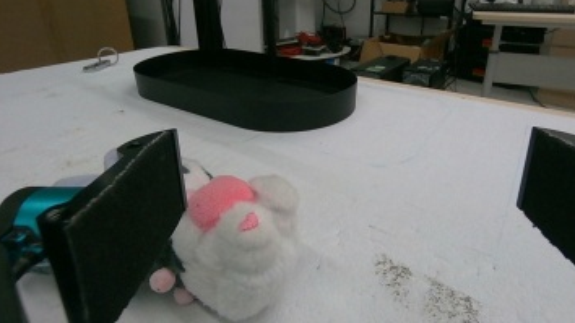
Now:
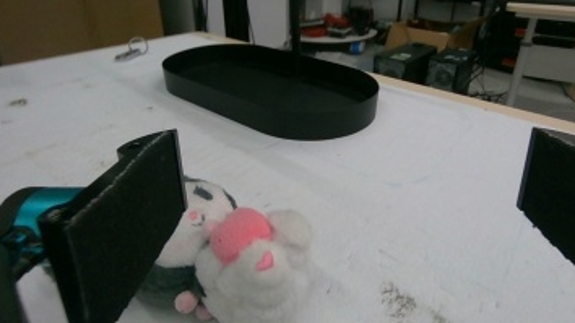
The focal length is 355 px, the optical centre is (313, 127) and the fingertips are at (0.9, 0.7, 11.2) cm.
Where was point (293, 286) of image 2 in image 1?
[280, 250]
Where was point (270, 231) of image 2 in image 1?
[253, 195]
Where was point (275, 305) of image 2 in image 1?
[262, 271]
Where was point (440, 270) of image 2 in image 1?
[434, 239]
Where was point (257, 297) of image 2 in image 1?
[242, 261]
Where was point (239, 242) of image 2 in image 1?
[219, 206]
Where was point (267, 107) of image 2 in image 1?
[245, 99]
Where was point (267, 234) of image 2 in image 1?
[249, 198]
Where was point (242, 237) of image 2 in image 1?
[223, 201]
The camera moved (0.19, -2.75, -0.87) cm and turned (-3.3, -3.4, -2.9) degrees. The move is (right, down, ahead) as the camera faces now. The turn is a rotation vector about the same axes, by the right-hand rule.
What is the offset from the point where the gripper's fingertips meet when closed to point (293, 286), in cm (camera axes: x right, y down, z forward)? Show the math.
In image 1: (280, 250)
Lens distortion: small
Corrected for the turn = (280, 250) rotated by (3.3, 3.4, 2.9) degrees = (296, 226)
Shift in y = 226 - 286 = -60 px
Pixels from centre = 226 - 127 = 99 px
Depth = (focal length * move down - pixels from centre * move ahead) / shift = (355 * (-2.75) - 99 * (-0.87)) / (-60) = (-976.25 - (-86.13)) / (-60) = -890.12 / (-60) = 14.8 cm
Right of the camera = (x - centre x) * depth / focal length = (293 - 313) * 14.8 / 355 = -0.8 cm
Down from the camera = (y - centre y) * depth / focal length = (286 - 127) * 14.8 / 355 = 6.6 cm
Offset = (right, down, depth) - fingertips = (-0.8, 6.6, 14.8) - (0.9, 0.7, 11.2) = (-1.7, 5.9, 3.6) cm
Between the fingers? no
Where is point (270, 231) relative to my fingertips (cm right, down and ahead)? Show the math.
In image 1: (253, 195)
Lens distortion: small
Corrected for the turn = (253, 195) rotated by (3.3, 3.4, 2.9) degrees = (272, 171)
Shift in y = 171 - 231 = -60 px
Pixels from centre = 171 - 127 = 44 px
Depth = (focal length * move down - pixels from centre * move ahead) / shift = (355 * (-2.75) - 44 * (-0.87)) / (-60) = (-976.25 - (-38.28)) / (-60) = -937.97 / (-60) = 15.6 cm
Right of the camera = (x - centre x) * depth / focal length = (270 - 313) * 15.6 / 355 = -1.9 cm
Down from the camera = (y - centre y) * depth / focal length = (231 - 127) * 15.6 / 355 = 4.6 cm
Offset = (right, down, depth) - fingertips = (-1.9, 4.6, 15.6) - (0.9, 0.7, 11.2) = (-2.8, 3.9, 4.4) cm
Between the fingers? no
